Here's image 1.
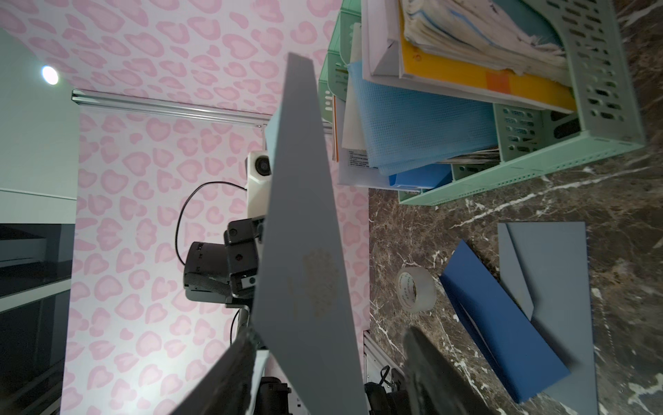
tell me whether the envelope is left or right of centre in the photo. right
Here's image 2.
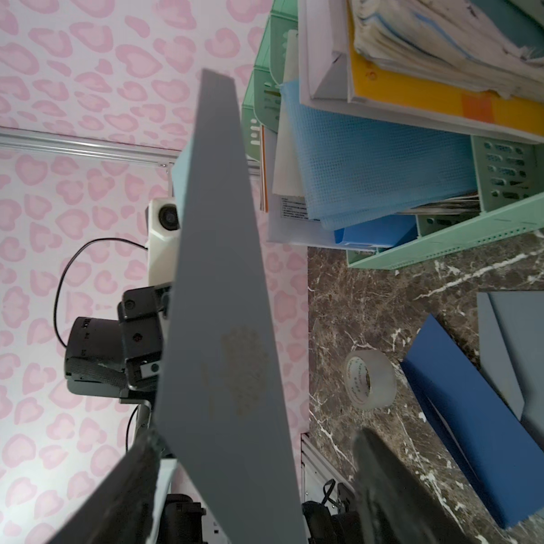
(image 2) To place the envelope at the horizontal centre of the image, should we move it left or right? left
